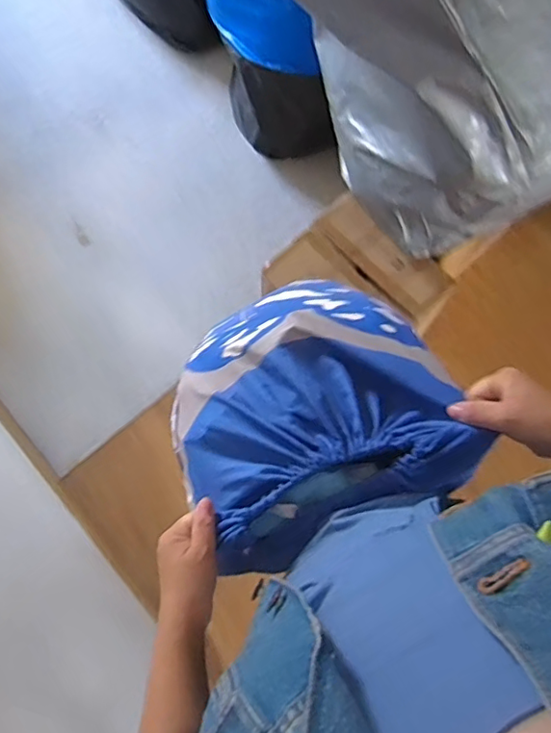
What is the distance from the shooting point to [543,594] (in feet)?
0.806

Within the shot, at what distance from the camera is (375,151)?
1121 mm

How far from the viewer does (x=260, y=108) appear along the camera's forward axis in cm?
161.0

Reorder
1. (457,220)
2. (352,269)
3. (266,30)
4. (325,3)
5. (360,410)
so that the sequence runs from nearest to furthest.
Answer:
(360,410)
(325,3)
(457,220)
(352,269)
(266,30)

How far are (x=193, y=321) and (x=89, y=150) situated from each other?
2.252ft

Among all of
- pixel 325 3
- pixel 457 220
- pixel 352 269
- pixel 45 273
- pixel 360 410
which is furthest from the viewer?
pixel 45 273

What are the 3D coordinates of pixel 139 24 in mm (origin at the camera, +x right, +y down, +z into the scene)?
(-468, -1176, 1927)

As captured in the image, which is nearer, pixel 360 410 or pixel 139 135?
pixel 360 410

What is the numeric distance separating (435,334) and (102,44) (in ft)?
4.824

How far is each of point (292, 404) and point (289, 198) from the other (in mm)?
1316

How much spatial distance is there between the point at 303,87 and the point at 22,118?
95.1cm

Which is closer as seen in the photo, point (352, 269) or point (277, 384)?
point (277, 384)

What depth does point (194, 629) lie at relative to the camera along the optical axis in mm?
500

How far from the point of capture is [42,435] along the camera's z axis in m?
1.491

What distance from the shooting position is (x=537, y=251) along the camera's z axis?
1711 millimetres

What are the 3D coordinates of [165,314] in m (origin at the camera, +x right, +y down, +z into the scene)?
(-0.324, -0.154, 1.651)

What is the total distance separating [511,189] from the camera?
98.1 cm

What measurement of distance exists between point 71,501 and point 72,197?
941 mm

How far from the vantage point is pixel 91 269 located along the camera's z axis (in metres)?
1.675

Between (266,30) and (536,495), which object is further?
(266,30)

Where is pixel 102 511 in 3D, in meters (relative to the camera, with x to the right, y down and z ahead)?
(-0.450, 0.377, 1.461)

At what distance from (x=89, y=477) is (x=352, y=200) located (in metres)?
0.966

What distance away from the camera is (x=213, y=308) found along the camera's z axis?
1.671 m
